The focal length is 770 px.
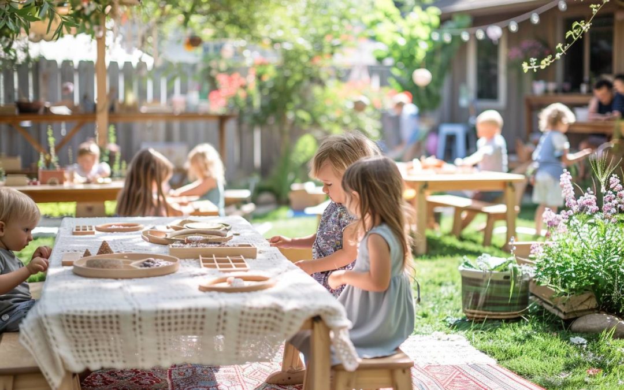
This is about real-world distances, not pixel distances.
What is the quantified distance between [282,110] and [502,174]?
5.21 m

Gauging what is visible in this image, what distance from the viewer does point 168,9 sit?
453 inches

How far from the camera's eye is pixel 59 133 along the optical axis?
1246cm

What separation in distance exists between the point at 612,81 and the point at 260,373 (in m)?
9.51

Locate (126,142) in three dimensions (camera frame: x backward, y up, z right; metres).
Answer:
(-12.79, 0.87, -3.07)

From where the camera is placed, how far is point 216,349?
2.72m

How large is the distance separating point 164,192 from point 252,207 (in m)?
3.53

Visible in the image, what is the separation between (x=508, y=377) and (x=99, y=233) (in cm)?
230

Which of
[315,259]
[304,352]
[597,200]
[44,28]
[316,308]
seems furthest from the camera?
[44,28]

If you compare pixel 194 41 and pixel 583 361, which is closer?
pixel 583 361

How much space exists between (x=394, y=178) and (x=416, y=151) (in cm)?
1044

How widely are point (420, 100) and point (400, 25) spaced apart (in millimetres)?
1512

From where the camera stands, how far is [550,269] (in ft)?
16.6

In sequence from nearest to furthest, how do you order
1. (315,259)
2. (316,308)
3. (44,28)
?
(316,308) < (315,259) < (44,28)

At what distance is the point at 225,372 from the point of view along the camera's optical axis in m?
4.19

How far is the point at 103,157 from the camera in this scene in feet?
25.8

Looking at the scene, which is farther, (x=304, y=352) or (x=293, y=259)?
(x=293, y=259)

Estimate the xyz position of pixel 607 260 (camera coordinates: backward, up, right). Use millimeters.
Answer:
(-4871, -411, 1862)

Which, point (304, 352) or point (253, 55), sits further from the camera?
point (253, 55)

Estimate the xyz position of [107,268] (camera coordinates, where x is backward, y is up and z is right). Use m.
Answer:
(-2.98, -0.29, -0.79)

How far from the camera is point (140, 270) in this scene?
9.61ft

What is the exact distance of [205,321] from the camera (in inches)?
102

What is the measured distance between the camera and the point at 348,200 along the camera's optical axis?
11.5 feet
